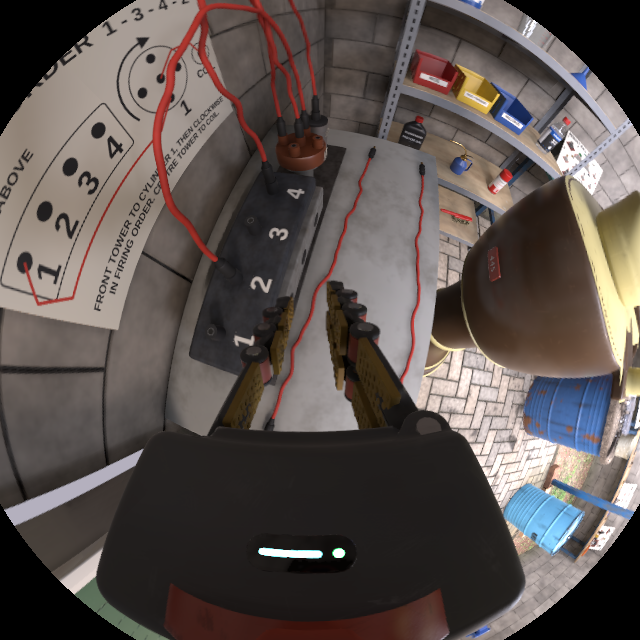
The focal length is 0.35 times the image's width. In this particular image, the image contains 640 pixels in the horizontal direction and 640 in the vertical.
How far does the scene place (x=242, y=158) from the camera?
453 mm

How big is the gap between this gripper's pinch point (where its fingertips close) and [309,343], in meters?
0.247

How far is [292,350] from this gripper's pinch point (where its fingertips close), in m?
0.244

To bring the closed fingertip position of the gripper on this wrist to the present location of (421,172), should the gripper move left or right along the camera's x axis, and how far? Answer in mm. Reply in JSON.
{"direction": "right", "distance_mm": 279}

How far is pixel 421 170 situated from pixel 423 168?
0.040ft

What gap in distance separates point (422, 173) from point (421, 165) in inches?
1.30

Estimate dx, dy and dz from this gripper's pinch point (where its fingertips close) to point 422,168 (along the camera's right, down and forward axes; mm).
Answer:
(284, -406, 289)

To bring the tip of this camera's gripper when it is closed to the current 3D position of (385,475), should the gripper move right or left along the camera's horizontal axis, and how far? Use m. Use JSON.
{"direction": "right", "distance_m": 0.022}

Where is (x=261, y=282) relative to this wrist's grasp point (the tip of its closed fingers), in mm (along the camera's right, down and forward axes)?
(-77, -51, 142)

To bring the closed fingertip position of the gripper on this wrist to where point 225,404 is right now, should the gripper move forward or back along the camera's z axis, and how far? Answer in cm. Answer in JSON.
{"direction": "back", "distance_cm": 9.2}

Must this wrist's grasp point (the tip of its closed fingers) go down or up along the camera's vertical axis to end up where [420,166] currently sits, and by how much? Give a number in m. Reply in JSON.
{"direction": "up", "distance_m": 0.416}

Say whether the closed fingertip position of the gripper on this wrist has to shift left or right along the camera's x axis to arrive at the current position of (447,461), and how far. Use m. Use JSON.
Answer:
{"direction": "right", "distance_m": 0.037}

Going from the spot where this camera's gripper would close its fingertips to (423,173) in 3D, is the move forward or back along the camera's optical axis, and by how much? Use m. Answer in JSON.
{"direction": "forward", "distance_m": 0.289}

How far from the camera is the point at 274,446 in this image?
4.7 cm

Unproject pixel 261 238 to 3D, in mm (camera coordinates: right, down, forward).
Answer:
(-91, -126, 321)

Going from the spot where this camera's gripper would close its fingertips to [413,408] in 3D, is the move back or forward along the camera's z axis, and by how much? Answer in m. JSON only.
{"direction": "back", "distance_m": 0.104}

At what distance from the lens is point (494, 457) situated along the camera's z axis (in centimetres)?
111.7

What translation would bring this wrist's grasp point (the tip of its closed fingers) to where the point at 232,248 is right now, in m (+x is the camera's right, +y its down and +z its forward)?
(-0.130, -0.110, 0.150)

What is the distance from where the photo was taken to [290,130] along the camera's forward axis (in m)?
0.497
